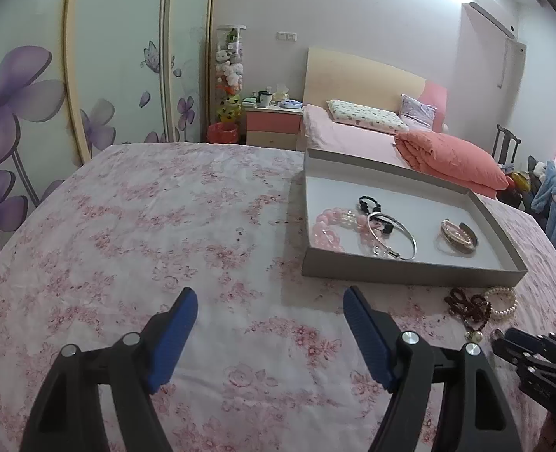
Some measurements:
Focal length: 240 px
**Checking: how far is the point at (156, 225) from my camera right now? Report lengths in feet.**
That's 0.8 ft.

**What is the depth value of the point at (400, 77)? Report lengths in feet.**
It's roughly 5.6 ft from the lens.

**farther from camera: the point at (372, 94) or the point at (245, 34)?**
I'd go with the point at (372, 94).

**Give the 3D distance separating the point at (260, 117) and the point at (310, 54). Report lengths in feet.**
About 2.5 ft apart.

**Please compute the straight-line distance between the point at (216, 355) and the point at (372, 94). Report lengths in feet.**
The distance is about 7.7 ft.

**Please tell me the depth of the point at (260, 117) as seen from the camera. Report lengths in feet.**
Looks like 5.9 ft.

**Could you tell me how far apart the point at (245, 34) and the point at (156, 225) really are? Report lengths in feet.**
I'd say 7.2 ft.

